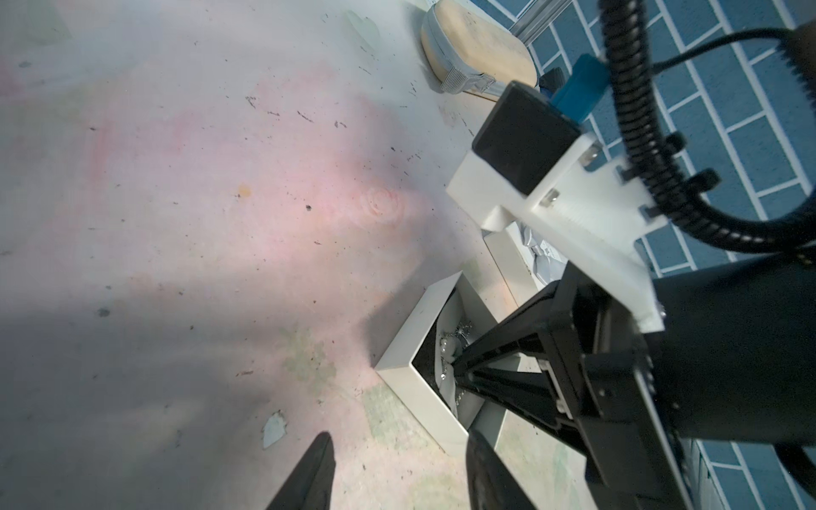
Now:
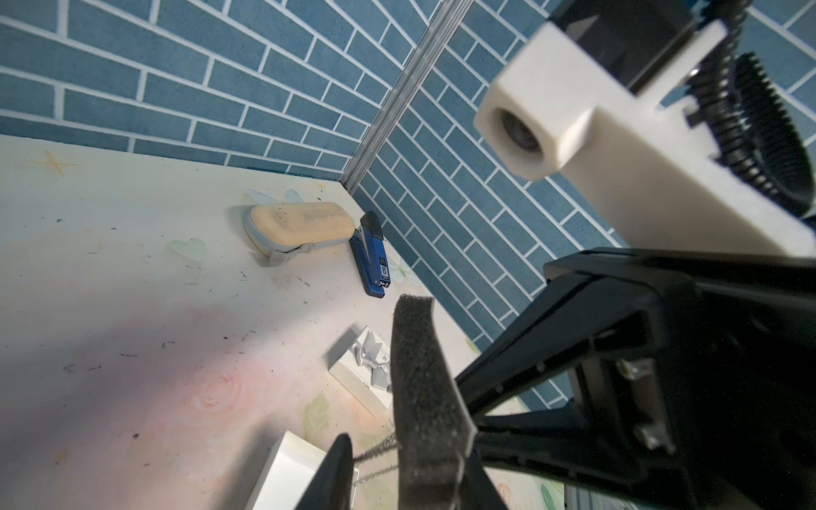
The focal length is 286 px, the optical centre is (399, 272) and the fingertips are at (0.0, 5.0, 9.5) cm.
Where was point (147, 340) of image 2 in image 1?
[321, 109]
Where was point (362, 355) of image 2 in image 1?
[530, 235]
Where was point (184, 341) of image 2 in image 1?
[355, 130]
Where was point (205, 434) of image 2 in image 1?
[369, 241]
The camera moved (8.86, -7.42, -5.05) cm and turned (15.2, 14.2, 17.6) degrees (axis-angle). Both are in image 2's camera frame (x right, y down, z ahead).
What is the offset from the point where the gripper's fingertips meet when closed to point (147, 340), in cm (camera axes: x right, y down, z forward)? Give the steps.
Same point in image 1: (321, 109)
Lens distortion: small, but non-square pixels can throw off triangulation
Depth ≈ 23.3 cm
Right of the camera ≈ -20.5 cm
Down from the camera ≈ 5.0 cm
From the fingertips = (right, down, depth) - fingertips = (-20.5, 5.0, 23.3) - (0.0, 5.0, 9.5) = (-20.5, 0.0, 13.8) cm
Is that point where the fingertips would close? no
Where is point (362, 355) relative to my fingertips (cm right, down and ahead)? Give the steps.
Same point in image 1: (530, 235)
Lens distortion: small
Without the rotation = (530, 235) rotated by (-15.2, -14.2, -17.6) degrees = (447, 286)
Shift in x = 447 - 362 = 85 px
Pixels from centre = 447 - 399 = 48 px
Depth = (focal length * move right - pixels from centre * move ahead) / shift = (286 * 8.86 - 48 * (-5.05)) / 85 = (2533.96 - (-242.4)) / 85 = 2776.36 / 85 = 32.7 cm
Right of the camera ≈ -4.2 cm
Down from the camera ≈ 8.8 cm
From the fingertips = (right, down, depth) - fingertips = (-4.2, 8.8, 32.7) - (0.0, 5.0, 9.5) = (-4.2, 3.8, 23.2) cm
Is that point where the fingertips would close? no
